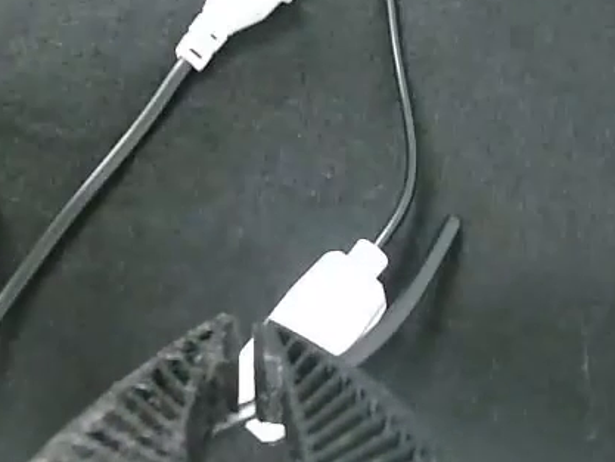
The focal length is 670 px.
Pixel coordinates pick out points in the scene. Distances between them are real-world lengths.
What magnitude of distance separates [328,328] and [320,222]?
40mm

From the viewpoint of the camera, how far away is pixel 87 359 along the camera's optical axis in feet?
0.63

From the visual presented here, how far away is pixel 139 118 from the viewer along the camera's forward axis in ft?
0.66

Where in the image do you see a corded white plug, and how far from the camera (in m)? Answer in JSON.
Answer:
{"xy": [331, 300], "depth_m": 0.172}

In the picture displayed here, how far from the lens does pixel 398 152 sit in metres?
0.20

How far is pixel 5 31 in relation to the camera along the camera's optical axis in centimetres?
20.8

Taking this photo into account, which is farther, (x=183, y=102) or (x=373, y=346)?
(x=183, y=102)

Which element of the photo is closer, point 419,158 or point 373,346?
point 373,346

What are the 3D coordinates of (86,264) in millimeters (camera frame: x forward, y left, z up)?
(197, 66, -10)

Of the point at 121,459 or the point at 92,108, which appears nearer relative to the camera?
the point at 121,459

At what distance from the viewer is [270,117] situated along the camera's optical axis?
20.4 cm

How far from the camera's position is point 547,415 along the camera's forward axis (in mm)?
190

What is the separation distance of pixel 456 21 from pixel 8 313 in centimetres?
16.0

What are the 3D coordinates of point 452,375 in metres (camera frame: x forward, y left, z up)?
(0.192, -0.041, -0.041)

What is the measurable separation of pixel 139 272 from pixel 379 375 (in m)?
0.08

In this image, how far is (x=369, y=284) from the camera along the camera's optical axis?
6.93 inches

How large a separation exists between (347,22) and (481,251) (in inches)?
3.17

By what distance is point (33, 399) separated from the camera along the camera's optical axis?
191mm
